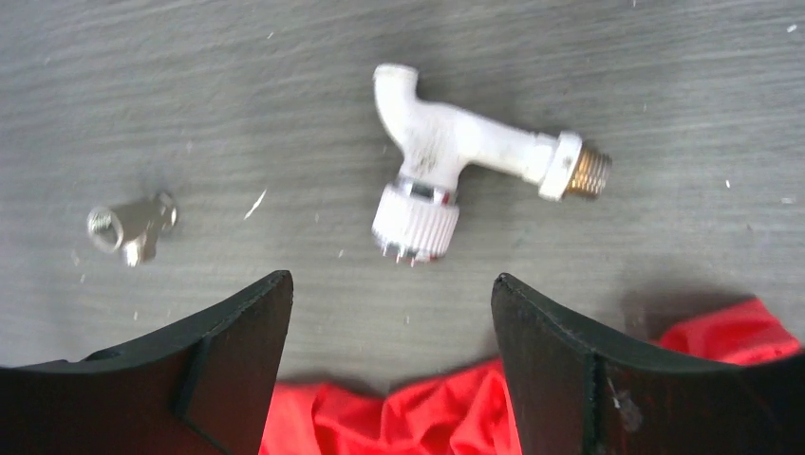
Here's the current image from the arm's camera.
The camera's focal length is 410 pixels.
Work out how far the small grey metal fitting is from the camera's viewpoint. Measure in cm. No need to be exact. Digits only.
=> 24
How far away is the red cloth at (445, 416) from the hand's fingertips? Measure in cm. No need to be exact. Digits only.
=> 12
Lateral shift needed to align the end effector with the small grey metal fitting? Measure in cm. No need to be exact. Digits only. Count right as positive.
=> -15
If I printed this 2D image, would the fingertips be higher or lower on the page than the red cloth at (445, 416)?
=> higher
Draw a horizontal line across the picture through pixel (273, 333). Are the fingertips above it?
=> yes
